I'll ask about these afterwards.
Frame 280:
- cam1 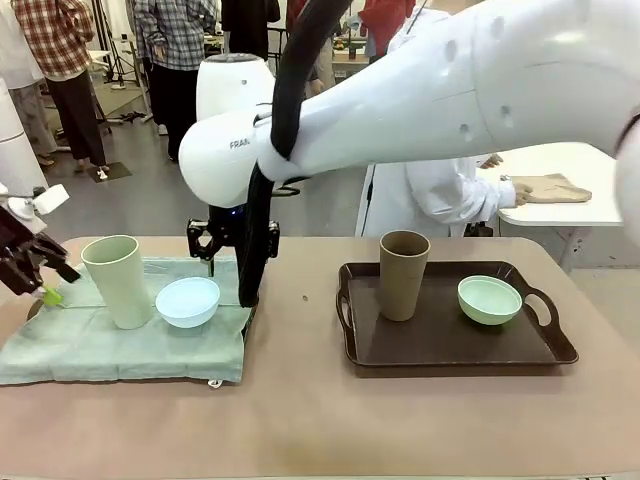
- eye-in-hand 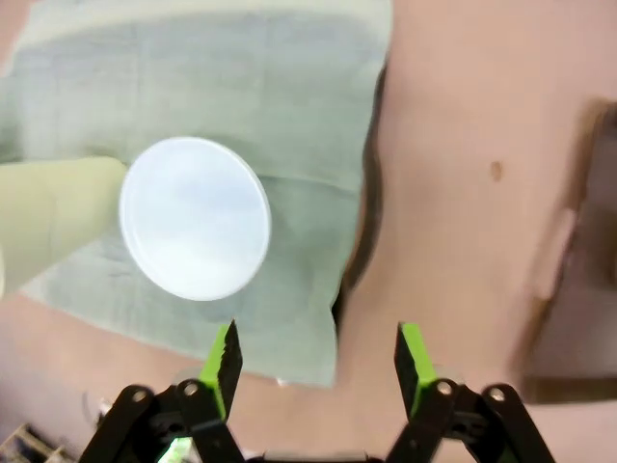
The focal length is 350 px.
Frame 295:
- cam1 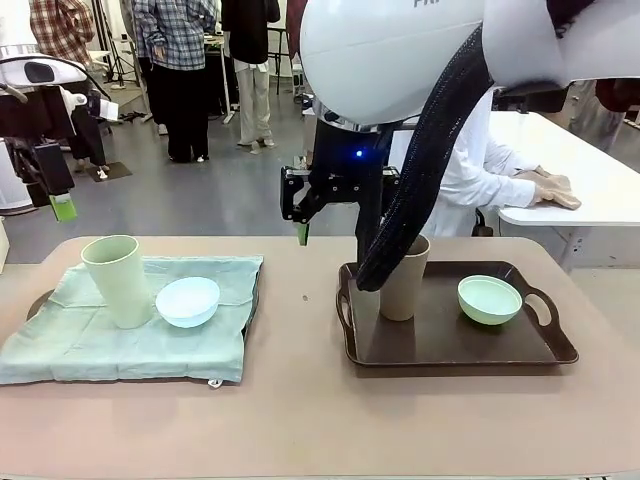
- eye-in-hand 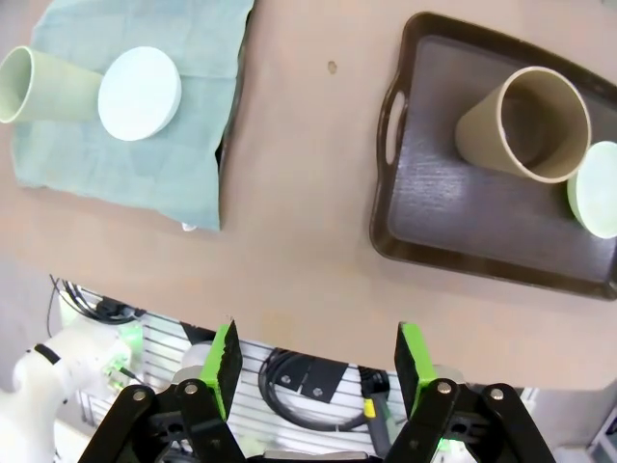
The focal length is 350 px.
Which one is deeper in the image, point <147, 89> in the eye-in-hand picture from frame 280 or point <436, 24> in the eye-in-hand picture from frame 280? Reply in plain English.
Looks like point <147, 89> in the eye-in-hand picture from frame 280.

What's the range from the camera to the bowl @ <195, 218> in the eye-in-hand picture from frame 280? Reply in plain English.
It's about 226 mm away.

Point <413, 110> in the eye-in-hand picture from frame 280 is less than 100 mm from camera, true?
no

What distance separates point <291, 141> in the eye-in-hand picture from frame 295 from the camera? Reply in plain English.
Roughly 394 mm from the viewpoint.

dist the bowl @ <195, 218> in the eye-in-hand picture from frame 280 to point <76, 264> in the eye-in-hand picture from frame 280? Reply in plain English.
193 mm

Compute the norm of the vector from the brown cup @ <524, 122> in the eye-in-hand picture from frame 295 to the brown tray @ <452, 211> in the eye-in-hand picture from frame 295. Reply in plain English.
Close to 146 mm.

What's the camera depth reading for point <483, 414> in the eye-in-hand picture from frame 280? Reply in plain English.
It's roughly 88 mm from the lens.

